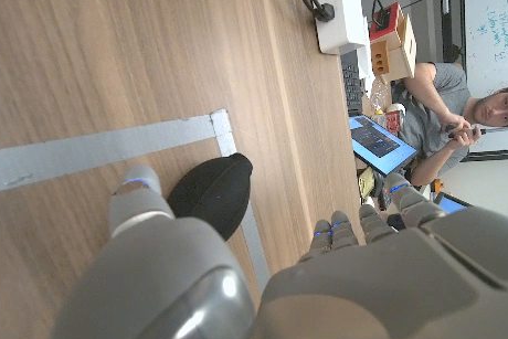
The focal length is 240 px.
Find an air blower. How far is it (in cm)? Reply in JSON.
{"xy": [212, 192], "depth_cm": 16.5}
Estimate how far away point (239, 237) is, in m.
0.239
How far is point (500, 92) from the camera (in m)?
1.206
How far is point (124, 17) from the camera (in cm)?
16.6
